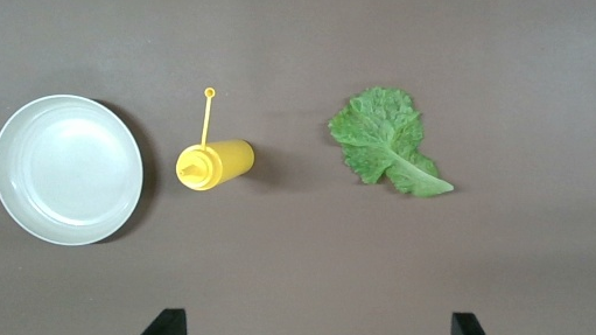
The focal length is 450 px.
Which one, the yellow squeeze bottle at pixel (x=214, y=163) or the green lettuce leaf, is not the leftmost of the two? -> the green lettuce leaf
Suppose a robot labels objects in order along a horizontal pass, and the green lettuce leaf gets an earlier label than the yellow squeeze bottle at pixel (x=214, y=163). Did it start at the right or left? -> right
